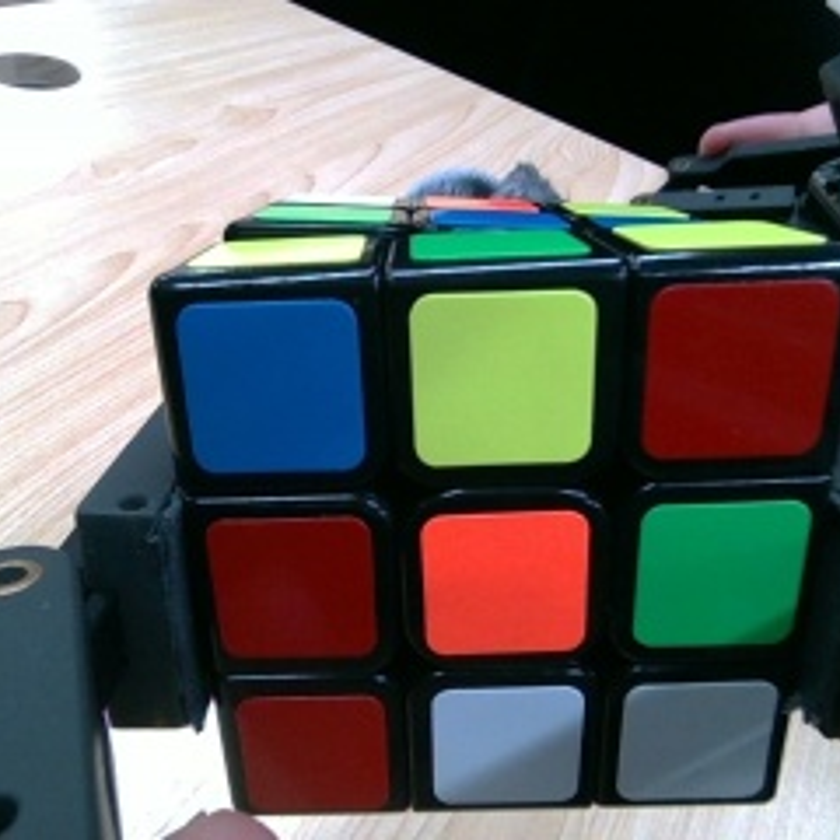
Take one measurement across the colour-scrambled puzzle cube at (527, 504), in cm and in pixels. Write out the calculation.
True size: about 6.2 cm
Endpoints: (183, 504), (824, 504)
Size in pixels = 824 - 183 = 641 px
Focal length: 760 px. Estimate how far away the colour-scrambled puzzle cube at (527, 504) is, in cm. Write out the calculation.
Distance = focal length * true size / size in pixels = 760 * 6.2 / 641 = 7.4 cm
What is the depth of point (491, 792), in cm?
8.4
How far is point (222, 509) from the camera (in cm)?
7.4
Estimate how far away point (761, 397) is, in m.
0.070
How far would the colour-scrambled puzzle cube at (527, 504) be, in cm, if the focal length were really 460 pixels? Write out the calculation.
Distance = focal length * true size / size in pixels = 460 * 6.2 / 641 = 4.4 cm
